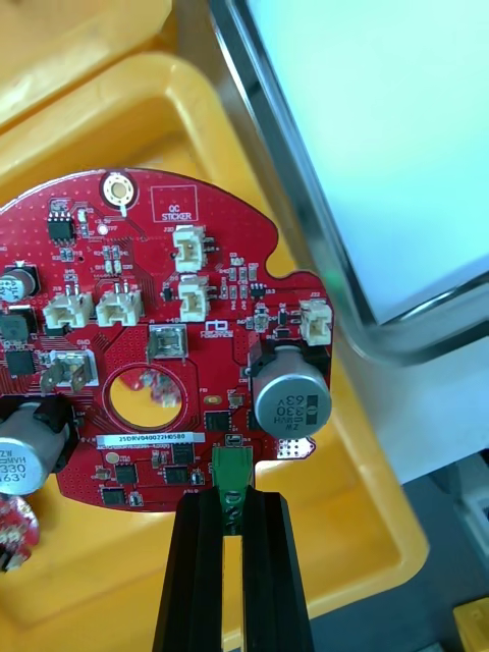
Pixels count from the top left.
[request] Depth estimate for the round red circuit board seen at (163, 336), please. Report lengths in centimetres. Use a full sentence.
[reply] The camera's distance to the round red circuit board seen at (163, 336) comes out to 10.5 cm.
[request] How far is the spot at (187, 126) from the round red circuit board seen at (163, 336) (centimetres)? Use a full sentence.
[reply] Measured point to point, the spot at (187, 126) and the round red circuit board seen at (163, 336) are 9.5 cm apart.
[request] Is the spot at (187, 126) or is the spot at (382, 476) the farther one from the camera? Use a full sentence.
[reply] Measured from the camera, the farther of the spot at (187, 126) and the spot at (382, 476) is the spot at (382, 476).
